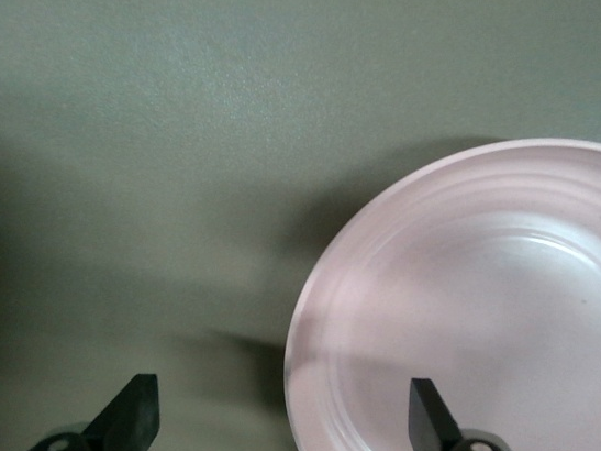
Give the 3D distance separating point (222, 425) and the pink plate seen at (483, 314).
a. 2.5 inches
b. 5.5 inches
b
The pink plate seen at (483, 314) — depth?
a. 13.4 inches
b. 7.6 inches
b
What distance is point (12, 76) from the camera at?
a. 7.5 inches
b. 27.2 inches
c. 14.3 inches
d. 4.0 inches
a
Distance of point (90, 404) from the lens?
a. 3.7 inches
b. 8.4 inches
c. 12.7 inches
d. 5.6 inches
b
